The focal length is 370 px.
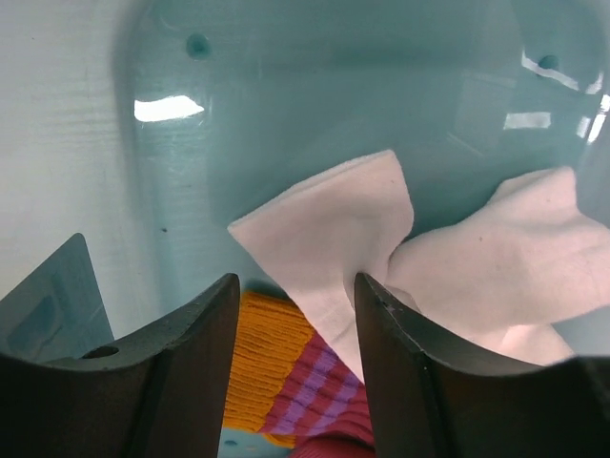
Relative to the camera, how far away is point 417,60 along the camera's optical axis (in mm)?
131

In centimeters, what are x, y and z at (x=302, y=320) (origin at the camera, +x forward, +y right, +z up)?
(18.2, -0.1, -4.3)

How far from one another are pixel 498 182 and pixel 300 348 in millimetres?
120

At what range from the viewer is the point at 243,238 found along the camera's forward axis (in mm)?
161

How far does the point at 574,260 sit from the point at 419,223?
0.201ft

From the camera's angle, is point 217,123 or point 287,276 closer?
point 217,123

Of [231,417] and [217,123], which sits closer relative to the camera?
[217,123]

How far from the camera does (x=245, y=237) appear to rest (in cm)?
16.1

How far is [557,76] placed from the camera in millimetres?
137

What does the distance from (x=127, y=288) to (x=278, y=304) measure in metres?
0.072

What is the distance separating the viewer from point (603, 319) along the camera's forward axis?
20.7 cm

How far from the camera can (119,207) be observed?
0.507 ft

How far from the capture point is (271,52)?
0.127m

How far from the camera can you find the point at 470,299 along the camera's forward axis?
160 millimetres

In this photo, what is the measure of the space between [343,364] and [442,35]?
155 millimetres

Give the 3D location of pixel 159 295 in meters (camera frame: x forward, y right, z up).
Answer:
(0.178, -0.069, -0.030)
